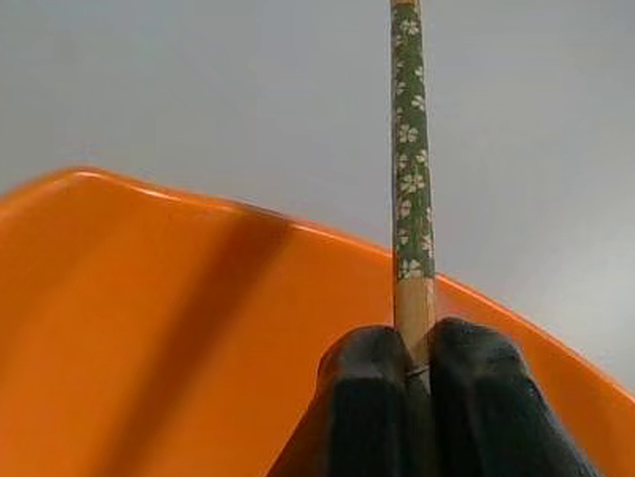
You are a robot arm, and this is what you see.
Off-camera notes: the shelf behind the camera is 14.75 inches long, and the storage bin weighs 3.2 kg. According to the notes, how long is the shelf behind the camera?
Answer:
The shelf behind the camera is 14.75 inches long.
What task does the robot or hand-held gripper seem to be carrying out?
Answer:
It seems to be picking up or moving a thin stick that looks like a chopstick.
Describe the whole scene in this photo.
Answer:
Dark gripper fingers hold a slim wooden stick with a green section covered in pale flower or clover shapes. Behind it is a smooth, shiny orange object with a curved edge and a dark shadow across it. The background is a plain grey surface.
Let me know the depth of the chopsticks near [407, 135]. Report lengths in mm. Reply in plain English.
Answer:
Roughly 122 mm from the viewpoint.
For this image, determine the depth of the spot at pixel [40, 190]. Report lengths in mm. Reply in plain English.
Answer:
Roughly 119 mm from the viewpoint.
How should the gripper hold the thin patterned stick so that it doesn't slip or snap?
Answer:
Firmly but gently, keeping it straight
